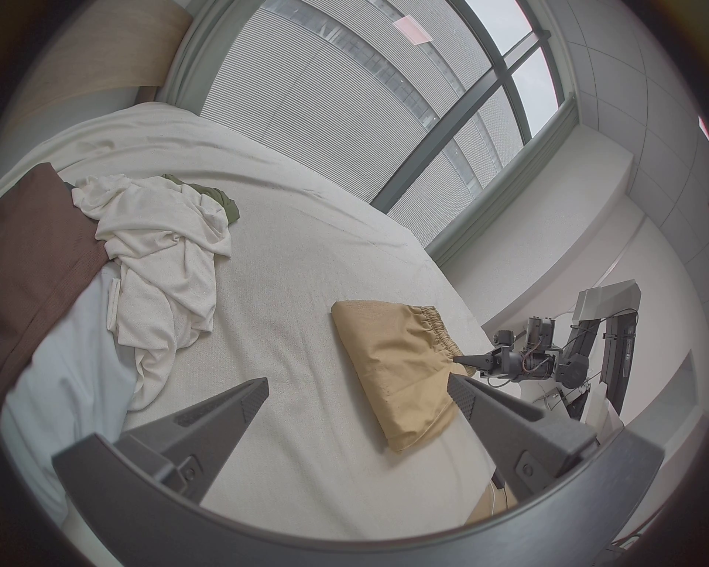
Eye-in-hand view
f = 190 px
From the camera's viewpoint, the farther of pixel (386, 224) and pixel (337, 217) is pixel (386, 224).
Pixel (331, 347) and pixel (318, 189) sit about 693 mm from each other.
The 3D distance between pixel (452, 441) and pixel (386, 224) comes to 1048 mm.
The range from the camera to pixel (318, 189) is 746 mm.
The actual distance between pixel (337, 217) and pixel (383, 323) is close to 454 mm.
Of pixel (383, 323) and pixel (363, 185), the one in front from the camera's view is pixel (383, 323).
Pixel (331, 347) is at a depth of 274 mm.
